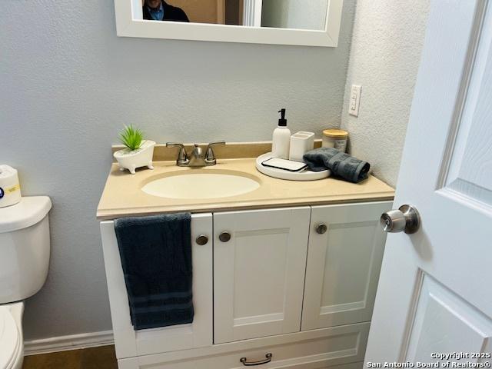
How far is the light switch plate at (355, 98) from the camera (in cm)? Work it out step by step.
Edge pixels: (357, 84), (352, 116)
True size ≈ 12.9 cm
Size in pixels = √((357 − 352)² + (116 − 84)²) = 32 px
Focal length ≈ 360 px
Depth = focal length × true size ÷ size in pixels = 360 × 12.9 ÷ 32 = 145.1 cm
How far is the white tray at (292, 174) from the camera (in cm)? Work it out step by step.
Edge pixels: (257, 157), (326, 178)
True size ≈ 26.0 cm
Size in pixels = √((326 − 257)² + (178 − 157)²) = 72 px
Depth = focal length × true size ÷ size in pixels = 360 × 26.0 ÷ 72 = 130.0 cm
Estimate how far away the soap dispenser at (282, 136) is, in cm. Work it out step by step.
Edge pixels: (283, 108), (279, 158)
True size ≈ 19.8 cm
Size in pixels = √((283 − 279)² + (158 − 108)²) = 50 px
Depth = focal length × true size ÷ size in pixels = 360 × 19.8 ÷ 50 = 142.6 cm
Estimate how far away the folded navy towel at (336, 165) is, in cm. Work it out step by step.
Edge pixels: (304, 153), (369, 173)
True size ≈ 24.5 cm
Size in pixels = √((369 − 304)² + (173 − 153)²) = 68 px
Depth = focal length × true size ÷ size in pixels = 360 × 24.5 ÷ 68 = 129.7 cm
